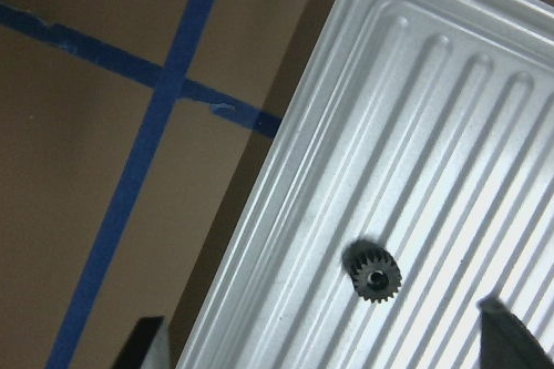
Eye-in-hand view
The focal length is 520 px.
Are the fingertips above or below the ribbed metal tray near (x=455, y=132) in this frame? In the frame, the fingertips are below the ribbed metal tray near (x=455, y=132).
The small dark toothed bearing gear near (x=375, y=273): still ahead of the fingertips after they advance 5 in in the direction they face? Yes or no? no
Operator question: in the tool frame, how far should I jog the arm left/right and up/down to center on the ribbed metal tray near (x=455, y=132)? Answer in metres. The alignment correction needed for the ribbed metal tray near (x=455, y=132) in the end effector's frame is 0.063 m right and 0.054 m up.
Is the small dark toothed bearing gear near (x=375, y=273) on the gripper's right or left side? For the small dark toothed bearing gear near (x=375, y=273), it's right.
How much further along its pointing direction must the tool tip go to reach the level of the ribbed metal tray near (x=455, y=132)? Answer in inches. Around 2.8 in to go.
